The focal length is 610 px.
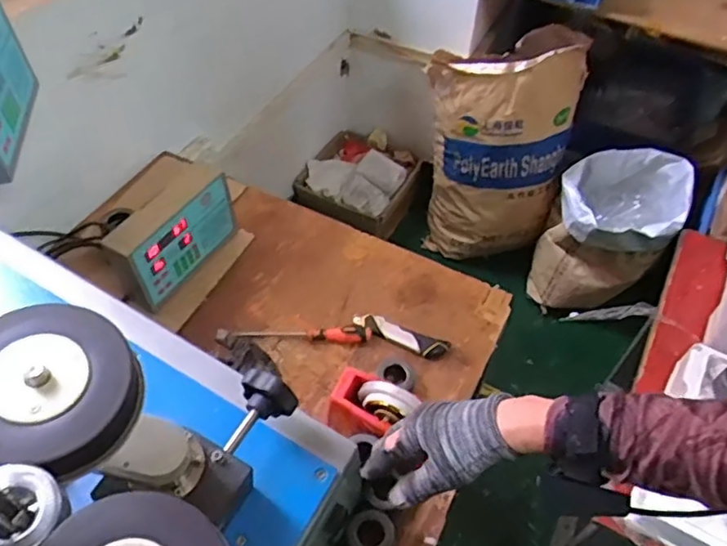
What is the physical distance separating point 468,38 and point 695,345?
3.514ft

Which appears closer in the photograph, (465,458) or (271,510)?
(465,458)

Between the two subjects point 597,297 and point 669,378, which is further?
point 597,297

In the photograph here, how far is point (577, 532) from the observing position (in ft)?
3.64

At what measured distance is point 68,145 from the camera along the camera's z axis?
103.6 centimetres

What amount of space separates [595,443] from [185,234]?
2.467 feet

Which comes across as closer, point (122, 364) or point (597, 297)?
point (122, 364)

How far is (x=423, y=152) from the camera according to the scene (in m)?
1.93

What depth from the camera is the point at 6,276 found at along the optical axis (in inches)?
29.49

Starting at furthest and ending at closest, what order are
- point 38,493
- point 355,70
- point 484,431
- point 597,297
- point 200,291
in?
point 355,70 > point 597,297 > point 200,291 > point 484,431 > point 38,493

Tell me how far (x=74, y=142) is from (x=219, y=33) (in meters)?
0.47

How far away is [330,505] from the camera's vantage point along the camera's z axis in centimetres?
67.4

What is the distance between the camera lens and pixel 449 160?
65.99 inches

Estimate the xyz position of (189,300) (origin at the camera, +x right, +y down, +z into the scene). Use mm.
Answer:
(-300, 47, 1047)

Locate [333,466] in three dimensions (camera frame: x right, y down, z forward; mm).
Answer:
(-34, 217, 682)

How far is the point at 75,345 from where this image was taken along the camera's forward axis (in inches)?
18.74

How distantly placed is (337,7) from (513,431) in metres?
1.50

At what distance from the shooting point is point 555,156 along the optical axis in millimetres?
1644

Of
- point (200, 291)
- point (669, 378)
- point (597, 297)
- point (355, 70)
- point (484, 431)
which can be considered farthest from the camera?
point (355, 70)

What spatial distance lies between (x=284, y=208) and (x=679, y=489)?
33.79 inches

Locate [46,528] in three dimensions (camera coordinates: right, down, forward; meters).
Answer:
(-0.211, 0.170, 0.403)

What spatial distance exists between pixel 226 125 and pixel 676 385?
3.581 feet

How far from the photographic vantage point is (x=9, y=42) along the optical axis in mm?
818
